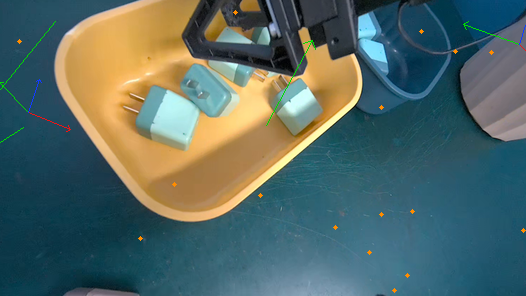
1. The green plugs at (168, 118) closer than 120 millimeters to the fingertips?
No.
